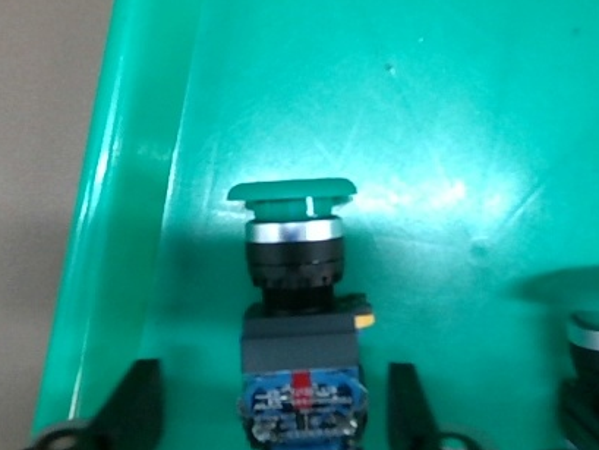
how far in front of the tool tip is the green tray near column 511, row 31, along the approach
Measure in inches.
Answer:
1.7
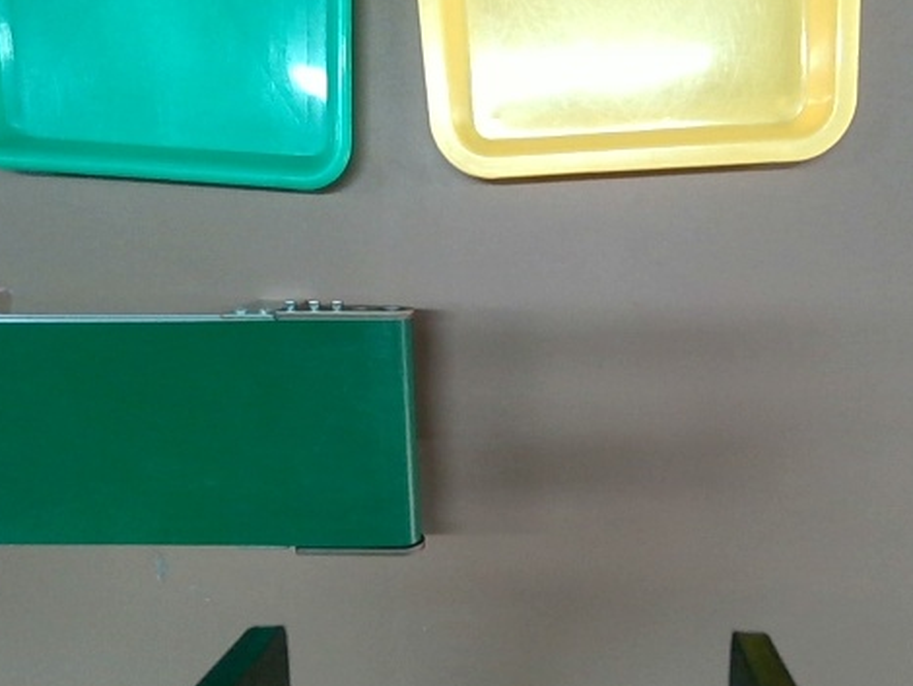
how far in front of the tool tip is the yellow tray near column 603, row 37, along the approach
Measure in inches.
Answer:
13.5
